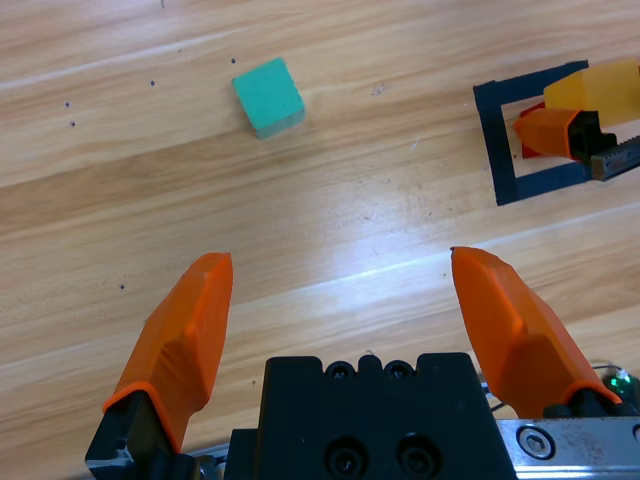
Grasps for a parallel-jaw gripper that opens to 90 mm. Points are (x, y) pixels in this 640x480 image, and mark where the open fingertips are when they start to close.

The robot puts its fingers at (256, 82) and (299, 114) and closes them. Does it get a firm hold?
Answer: No

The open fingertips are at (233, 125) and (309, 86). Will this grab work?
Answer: Yes

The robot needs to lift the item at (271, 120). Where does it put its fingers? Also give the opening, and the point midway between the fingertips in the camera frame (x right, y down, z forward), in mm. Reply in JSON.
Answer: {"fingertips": [[235, 122], [306, 88]], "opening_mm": 62, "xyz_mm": [-38, -108, 309]}

